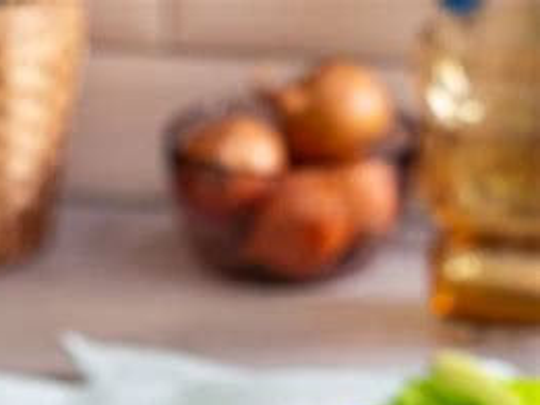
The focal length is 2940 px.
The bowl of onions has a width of 15 cm.
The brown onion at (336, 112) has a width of 7 cm.
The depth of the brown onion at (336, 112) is 183 cm.
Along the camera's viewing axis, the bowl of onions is 185 cm out.
